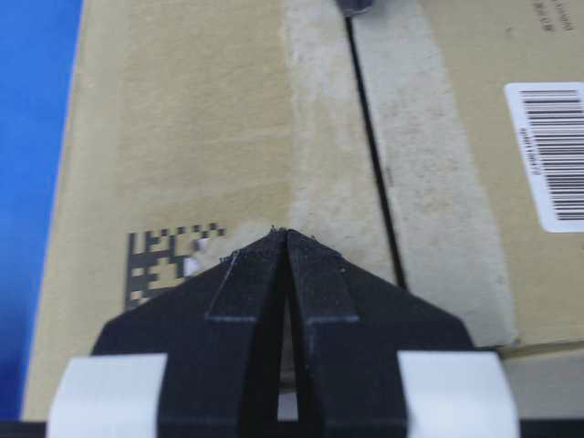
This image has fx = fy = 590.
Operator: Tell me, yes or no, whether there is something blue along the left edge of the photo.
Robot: Yes, there is.
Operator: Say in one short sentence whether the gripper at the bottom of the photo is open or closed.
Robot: The gripper looks closed.
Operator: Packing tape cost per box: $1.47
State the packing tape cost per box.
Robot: $1.47
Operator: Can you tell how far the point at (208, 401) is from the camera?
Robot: It's roughly 7.8 cm from the lens.
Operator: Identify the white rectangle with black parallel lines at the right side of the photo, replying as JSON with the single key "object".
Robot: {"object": "barcode label"}
